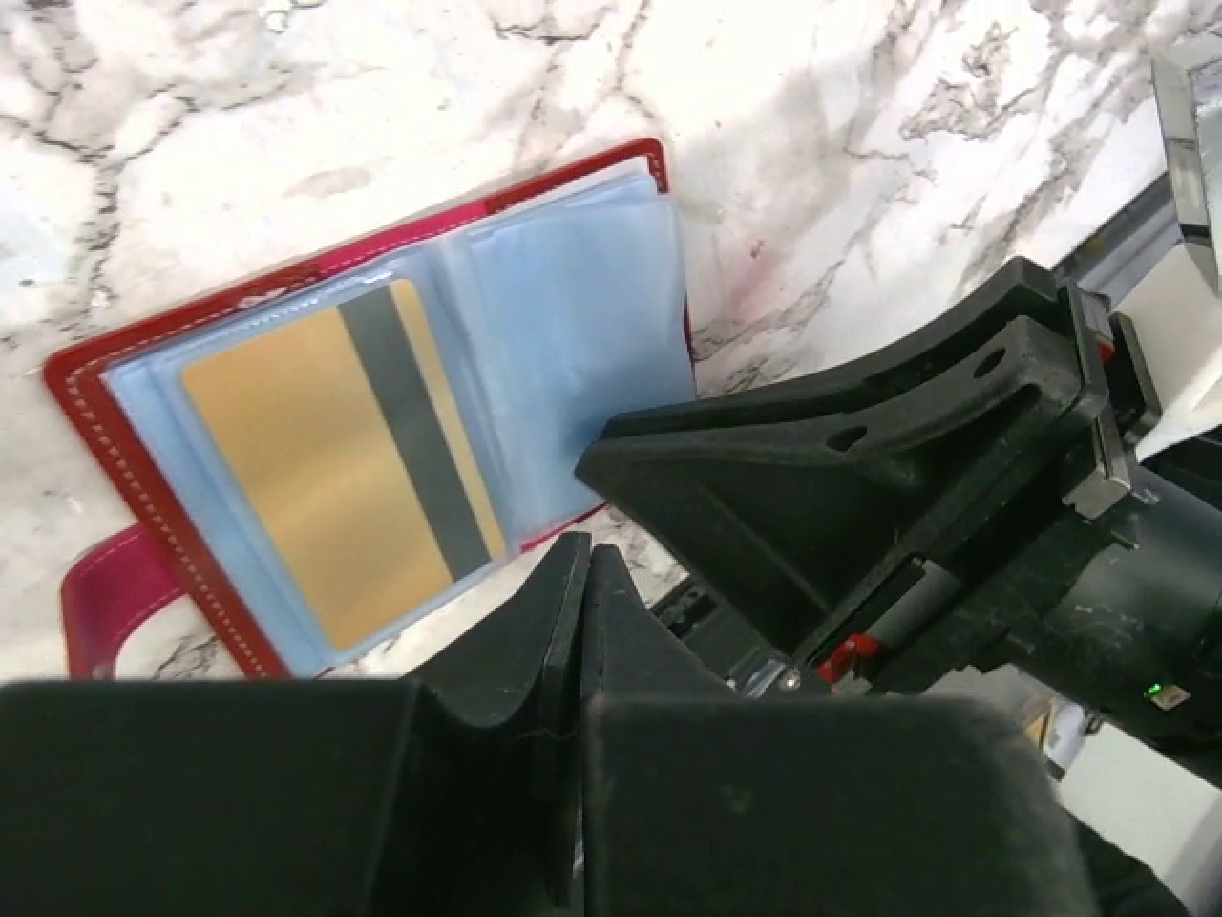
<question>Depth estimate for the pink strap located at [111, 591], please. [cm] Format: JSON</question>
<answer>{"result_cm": 16.2}</answer>
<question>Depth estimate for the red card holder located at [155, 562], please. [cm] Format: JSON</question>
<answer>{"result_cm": 16.7}</answer>
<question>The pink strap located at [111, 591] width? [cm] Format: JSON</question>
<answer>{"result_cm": 1.9}</answer>
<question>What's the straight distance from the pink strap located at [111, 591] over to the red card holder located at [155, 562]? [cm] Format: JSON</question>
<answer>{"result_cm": 1.0}</answer>
